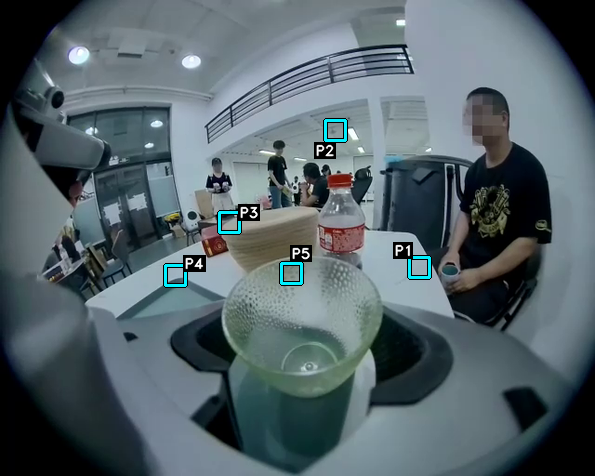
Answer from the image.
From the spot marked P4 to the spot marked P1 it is 0.522m.
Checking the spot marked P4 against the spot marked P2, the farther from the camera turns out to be the spot marked P2.
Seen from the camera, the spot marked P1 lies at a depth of 0.207m.
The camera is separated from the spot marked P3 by 0.270m.
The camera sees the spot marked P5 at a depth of 0.102m.
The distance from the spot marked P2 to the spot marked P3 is 4.627m.
